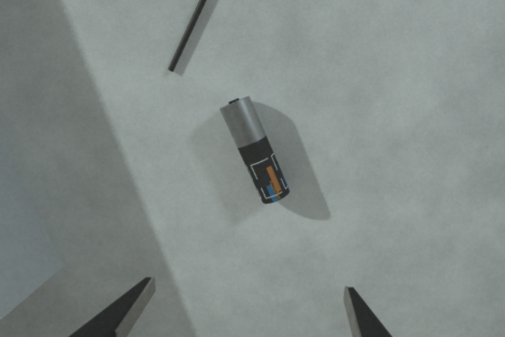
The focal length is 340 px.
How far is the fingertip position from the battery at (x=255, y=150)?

11.0 cm.

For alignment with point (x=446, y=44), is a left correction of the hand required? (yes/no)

No.

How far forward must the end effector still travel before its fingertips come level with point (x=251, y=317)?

13.1 cm.

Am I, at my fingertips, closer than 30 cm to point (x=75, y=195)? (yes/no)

Yes.

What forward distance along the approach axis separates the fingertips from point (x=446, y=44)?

12.1 cm.

